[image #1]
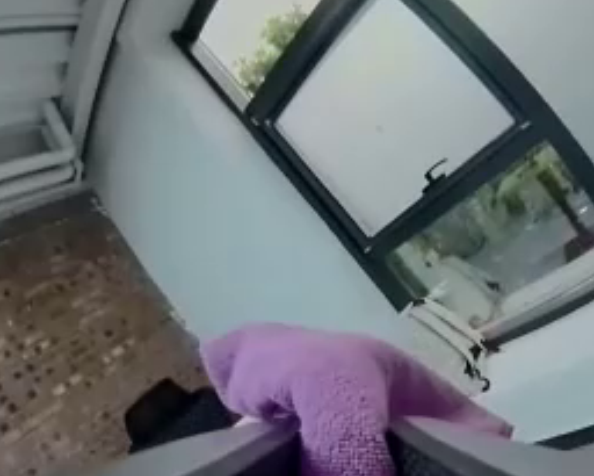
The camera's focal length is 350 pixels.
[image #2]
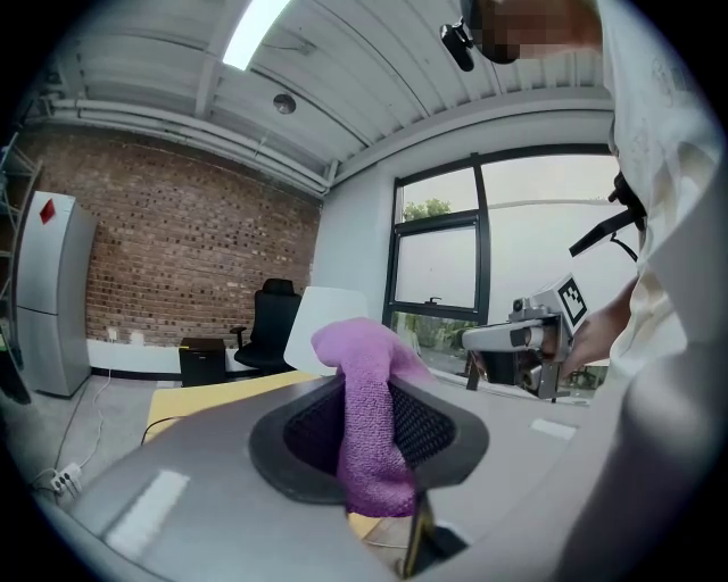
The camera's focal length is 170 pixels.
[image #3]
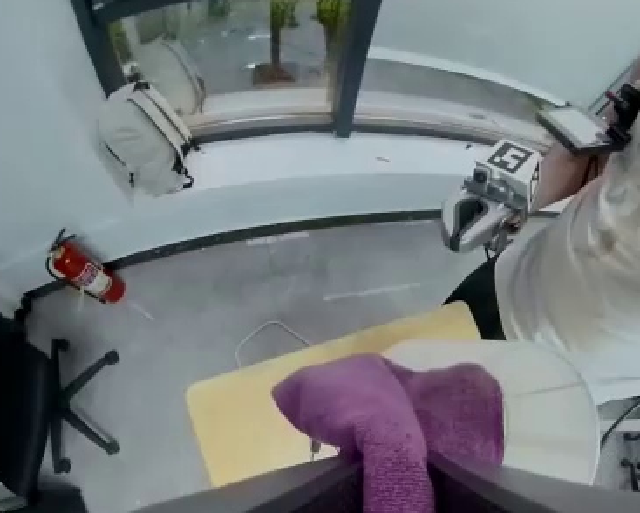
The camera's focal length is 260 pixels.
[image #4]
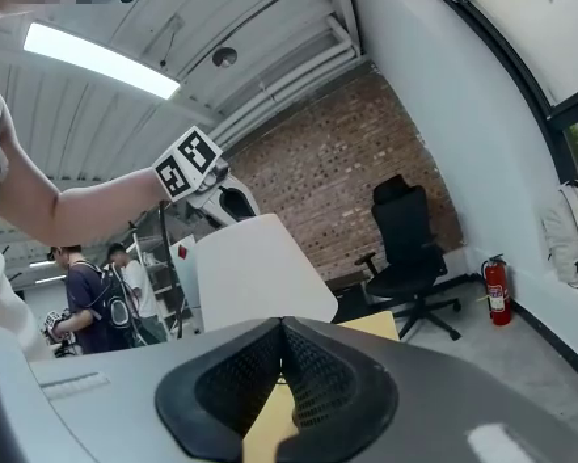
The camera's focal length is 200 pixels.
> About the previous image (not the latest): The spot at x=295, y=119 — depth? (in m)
1.28 meters
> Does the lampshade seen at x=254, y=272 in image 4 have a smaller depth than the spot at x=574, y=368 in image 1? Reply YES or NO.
YES
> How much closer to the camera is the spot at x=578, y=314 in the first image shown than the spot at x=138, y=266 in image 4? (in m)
0.84 meters
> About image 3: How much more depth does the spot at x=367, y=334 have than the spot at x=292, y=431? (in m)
0.09 meters
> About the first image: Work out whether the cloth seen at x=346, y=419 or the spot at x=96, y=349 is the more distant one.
the spot at x=96, y=349
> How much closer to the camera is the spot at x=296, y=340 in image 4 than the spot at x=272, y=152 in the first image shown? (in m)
1.50 meters
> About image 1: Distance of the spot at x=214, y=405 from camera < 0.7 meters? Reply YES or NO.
NO
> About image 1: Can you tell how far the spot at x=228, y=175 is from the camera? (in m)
1.48 meters
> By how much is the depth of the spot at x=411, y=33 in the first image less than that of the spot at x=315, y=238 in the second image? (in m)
1.29 meters
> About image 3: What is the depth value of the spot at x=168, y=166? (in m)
1.00 meters
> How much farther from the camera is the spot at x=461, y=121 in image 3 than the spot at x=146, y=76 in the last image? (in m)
0.43 meters
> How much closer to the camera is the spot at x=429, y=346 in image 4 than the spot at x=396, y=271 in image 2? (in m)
0.66 meters
